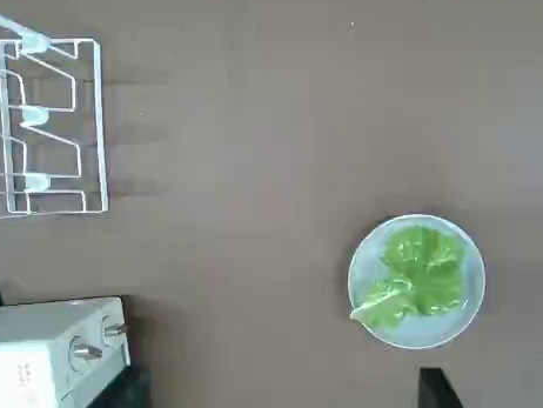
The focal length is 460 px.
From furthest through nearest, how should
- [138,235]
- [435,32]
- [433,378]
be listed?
1. [138,235]
2. [435,32]
3. [433,378]

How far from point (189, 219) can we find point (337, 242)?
20.6cm

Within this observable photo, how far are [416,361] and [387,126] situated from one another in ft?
1.085

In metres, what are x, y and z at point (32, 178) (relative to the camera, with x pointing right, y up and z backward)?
(-0.244, 0.026, -0.489)

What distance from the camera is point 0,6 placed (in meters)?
0.650

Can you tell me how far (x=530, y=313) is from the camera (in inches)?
23.59

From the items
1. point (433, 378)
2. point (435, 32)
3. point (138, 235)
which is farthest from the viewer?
point (138, 235)

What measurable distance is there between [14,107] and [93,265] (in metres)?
0.235

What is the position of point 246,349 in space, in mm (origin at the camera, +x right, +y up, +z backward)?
(-35, -207, -642)

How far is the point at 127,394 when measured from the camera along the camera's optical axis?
12.5 centimetres

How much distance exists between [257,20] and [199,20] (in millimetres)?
78

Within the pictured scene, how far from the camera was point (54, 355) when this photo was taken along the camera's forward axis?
0.458 m

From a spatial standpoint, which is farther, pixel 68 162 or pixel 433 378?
pixel 68 162

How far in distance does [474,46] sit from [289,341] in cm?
47.3

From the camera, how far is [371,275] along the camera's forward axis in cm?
61.1

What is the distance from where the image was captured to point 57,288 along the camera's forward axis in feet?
2.176

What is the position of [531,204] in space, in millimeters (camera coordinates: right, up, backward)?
(355, 0, -593)

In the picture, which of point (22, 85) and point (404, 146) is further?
point (22, 85)

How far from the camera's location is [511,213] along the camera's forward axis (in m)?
0.596

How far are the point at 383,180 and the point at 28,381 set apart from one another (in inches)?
18.35

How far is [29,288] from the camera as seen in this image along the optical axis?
66.7cm

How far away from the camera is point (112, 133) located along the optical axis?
64.5cm

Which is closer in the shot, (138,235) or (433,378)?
(433,378)
